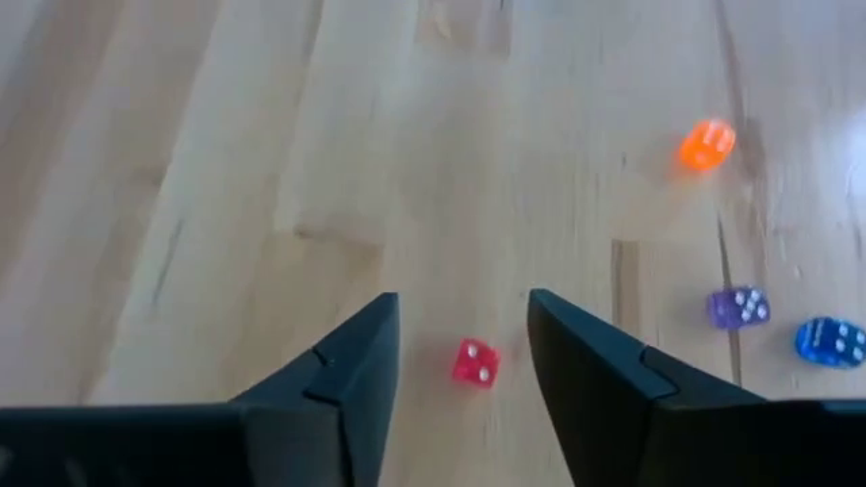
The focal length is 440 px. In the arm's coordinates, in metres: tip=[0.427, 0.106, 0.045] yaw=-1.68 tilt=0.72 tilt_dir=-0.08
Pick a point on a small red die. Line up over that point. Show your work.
Small red die: at (476, 365)
Going straight down, the gripper lands at: (464, 341)
Gap right in the image ≈ 0.004 m
Gap up in the image ≈ -0.008 m
Image right, in the arm's axes = (cos(yaw), sin(yaw)) = (cos(-1.68), sin(-1.68)) = (-0.109, -0.994)
Image up, in the arm's axes = (-sin(yaw), cos(yaw)) = (0.994, -0.109)
Move = gap right * image right + gap up * image up = 0.004 * (-0.109, -0.994) + (-0.008) * (0.994, -0.109) = (-0.008, -0.003) m
New position = tip + move = (0.427, 0.106) + (-0.008, -0.003) = (0.419, 0.103) m
Distance to move = sqrt((-0.008)^2 + (-0.003)^2) = 0.009 m
Lined up before moving (within 0.02 m)? 0.009 < 0.02, so yes
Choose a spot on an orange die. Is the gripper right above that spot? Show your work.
Orange die: at (708, 144)
Going straight down, the gripper lands at: (464, 341)
Gap right in the image ≈ 0.098 m
Gap up in the image ≈ 0.077 m
Image right, in the arm's axes = (cos(yaw), sin(yaw)) = (cos(-1.68), sin(-1.68)) = (-0.109, -0.994)
Image up, in the arm's axes = (-sin(yaw), cos(yaw)) = (0.994, -0.109)
Move = gap right * image right + gap up * image up = 0.098 * (-0.109, -0.994) + 0.077 * (0.994, -0.109) = (0.066, -0.106) m
New position = tip + move = (0.427, 0.106) + (0.066, -0.106) = (0.493, 0.000) m
Distance to move = sqrt(0.066^2 + (-0.106)^2) = 0.125 m
Lined up (within 0.02 m)? 0.125 >= 0.02, so no
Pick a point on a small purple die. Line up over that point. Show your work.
Small purple die: at (738, 305)
Going straight down, the gripper lands at: (464, 341)
Gap right in the image ≈ 0.096 m
Gap up in the image ≈ 0.013 m
Image right, in the arm's axes = (cos(yaw), sin(yaw)) = (cos(-1.68), sin(-1.68)) = (-0.109, -0.994)
Image up, in the arm's axes = (-sin(yaw), cos(yaw)) = (0.994, -0.109)
Move = gap right * image right + gap up * image up = 0.096 * (-0.109, -0.994) + 0.013 * (0.994, -0.109) = (0.002, -0.097) m
New position = tip + move = (0.427, 0.106) + (0.002, -0.097) = (0.429, 0.009) m
Distance to move = sqrt(0.002^2 + (-0.097)^2) = 0.097 m
Lined up before moving (within 0.02 m)? 0.097 >= 0.02, so no
